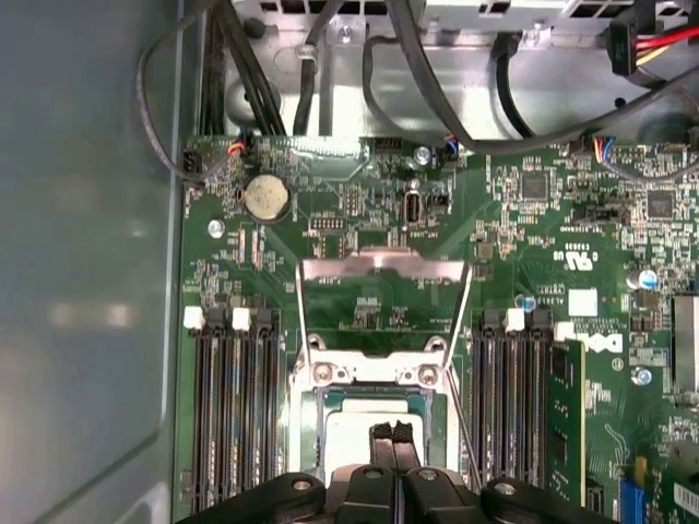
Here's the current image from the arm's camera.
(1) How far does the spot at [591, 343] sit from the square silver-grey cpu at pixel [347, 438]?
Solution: My estimate is 118 mm.
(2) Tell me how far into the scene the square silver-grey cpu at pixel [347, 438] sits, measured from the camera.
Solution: It's roughly 186 mm from the lens.
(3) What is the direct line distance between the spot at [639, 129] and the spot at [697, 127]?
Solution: Best guess: 23 mm.
